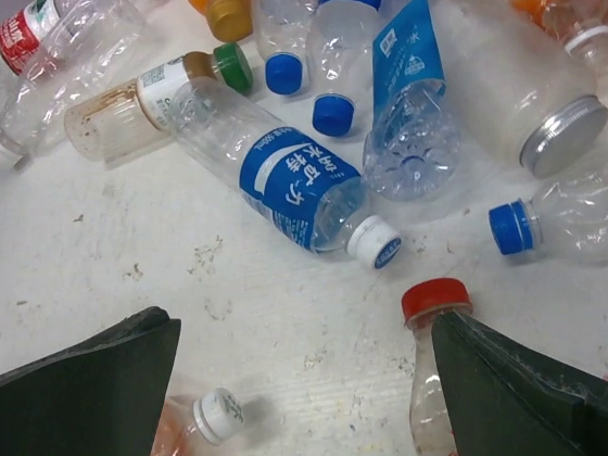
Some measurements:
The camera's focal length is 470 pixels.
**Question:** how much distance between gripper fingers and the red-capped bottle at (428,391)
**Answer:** Roughly 14.0 cm

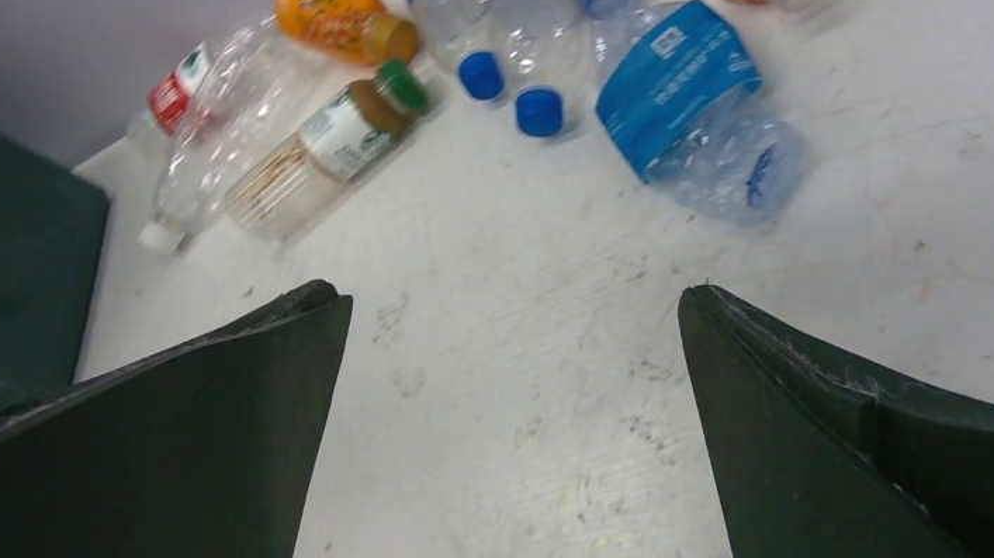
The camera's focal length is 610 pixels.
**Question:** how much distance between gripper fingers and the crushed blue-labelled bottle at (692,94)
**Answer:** Roughly 20.8 cm

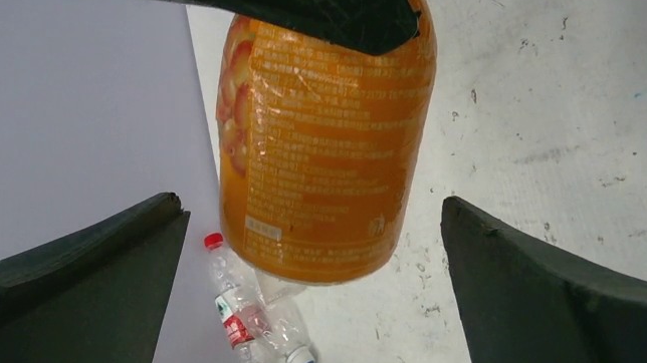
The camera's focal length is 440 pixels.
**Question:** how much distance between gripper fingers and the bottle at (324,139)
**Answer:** Roughly 4.3 cm

